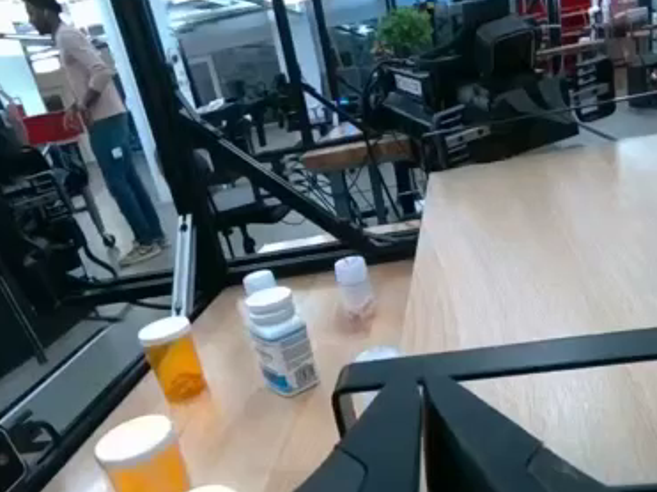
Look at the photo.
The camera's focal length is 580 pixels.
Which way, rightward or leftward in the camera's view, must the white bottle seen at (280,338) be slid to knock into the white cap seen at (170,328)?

leftward

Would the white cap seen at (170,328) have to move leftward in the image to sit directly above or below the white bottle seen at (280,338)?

no

